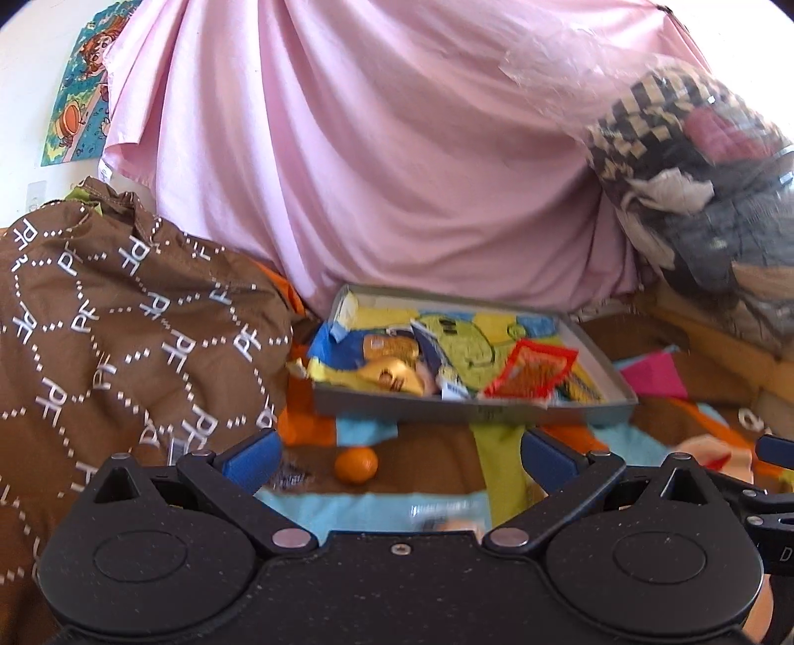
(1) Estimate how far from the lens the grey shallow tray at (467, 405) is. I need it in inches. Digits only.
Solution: 13.2
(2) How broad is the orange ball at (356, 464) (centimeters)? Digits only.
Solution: 3.7
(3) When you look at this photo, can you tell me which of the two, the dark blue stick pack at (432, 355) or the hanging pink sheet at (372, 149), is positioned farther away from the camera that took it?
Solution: hanging pink sheet
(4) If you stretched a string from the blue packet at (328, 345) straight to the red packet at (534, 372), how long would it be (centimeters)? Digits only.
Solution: 23.4
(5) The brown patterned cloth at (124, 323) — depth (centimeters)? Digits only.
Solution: 26.6
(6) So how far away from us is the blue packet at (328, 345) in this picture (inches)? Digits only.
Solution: 16.1
